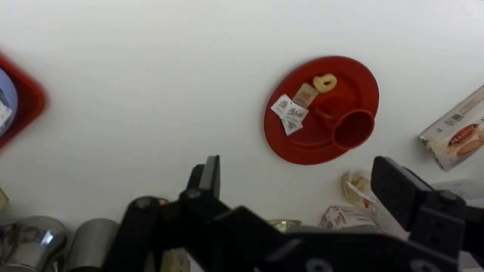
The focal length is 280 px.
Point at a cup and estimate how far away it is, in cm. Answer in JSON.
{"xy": [353, 130], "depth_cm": 60.3}
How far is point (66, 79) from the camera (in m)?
0.48
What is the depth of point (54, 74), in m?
0.48
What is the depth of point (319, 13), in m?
0.51
